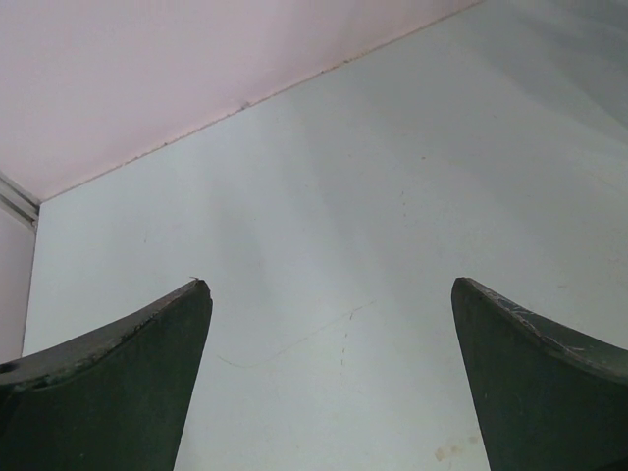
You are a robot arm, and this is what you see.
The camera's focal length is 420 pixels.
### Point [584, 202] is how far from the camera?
Around 0.404 m

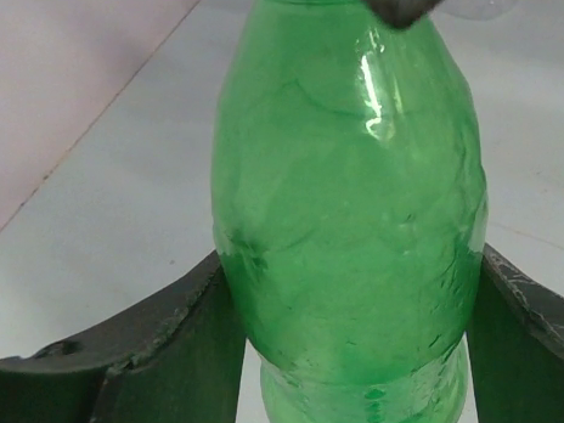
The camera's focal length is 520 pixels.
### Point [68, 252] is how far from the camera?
Around 0.588 m

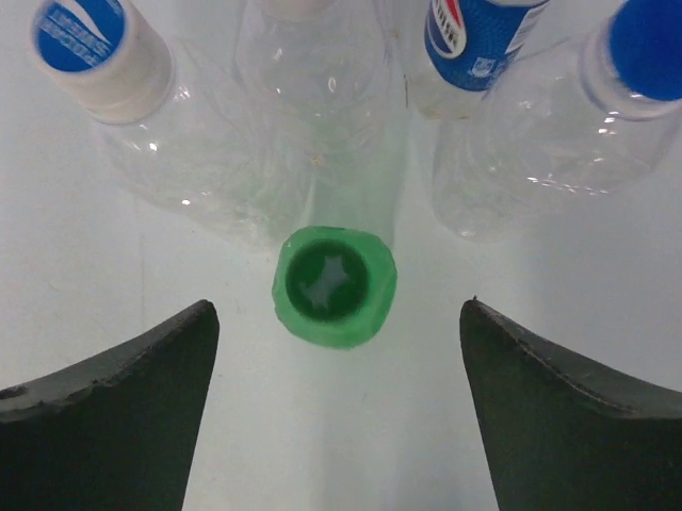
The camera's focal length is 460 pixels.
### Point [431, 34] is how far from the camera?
Around 0.246 m

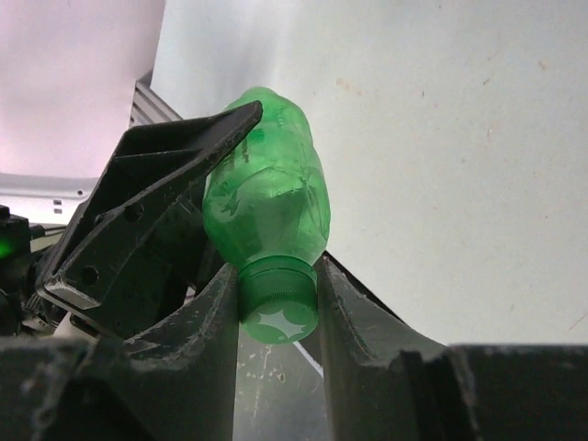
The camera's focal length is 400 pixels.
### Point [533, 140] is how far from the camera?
Around 0.294 m

